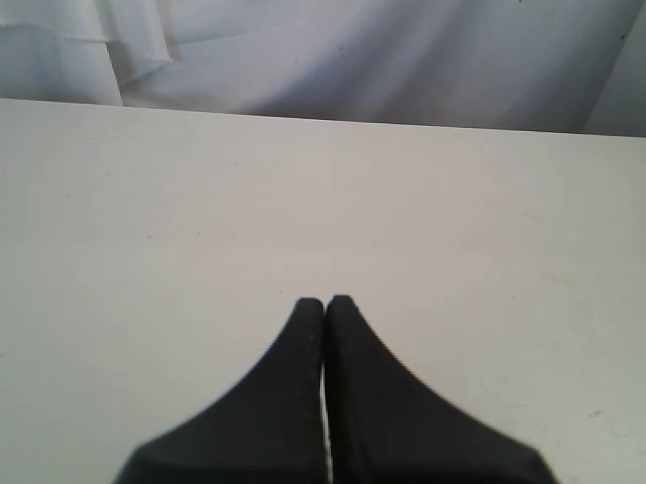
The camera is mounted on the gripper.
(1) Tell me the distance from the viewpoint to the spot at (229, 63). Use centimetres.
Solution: 82.6 cm
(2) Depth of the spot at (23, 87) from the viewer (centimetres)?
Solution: 80.0 cm
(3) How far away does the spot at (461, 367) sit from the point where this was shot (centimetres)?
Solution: 33.9 cm
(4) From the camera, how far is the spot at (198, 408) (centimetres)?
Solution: 30.3 cm
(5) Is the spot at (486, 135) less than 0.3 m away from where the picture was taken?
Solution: no
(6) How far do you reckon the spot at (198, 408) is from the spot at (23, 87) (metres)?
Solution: 0.716 m
